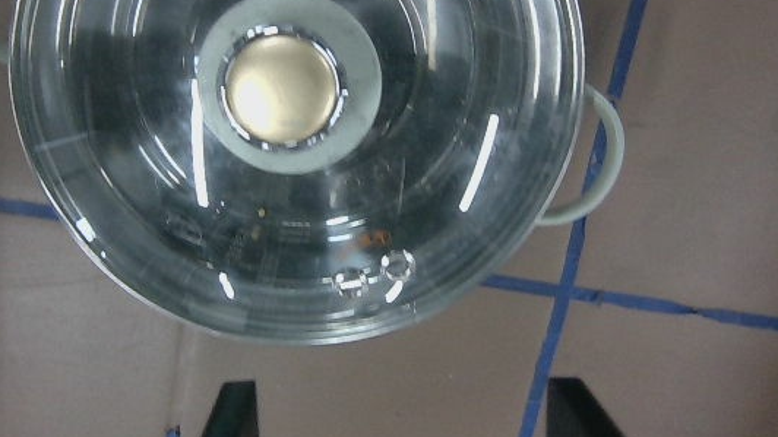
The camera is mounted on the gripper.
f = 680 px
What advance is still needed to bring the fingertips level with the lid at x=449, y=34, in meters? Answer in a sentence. The forward distance from the fingertips along the approach axis to the lid at x=449, y=34 is 0.160 m.
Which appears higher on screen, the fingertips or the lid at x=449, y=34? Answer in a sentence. In the picture, the lid at x=449, y=34 appears higher than the fingertips.
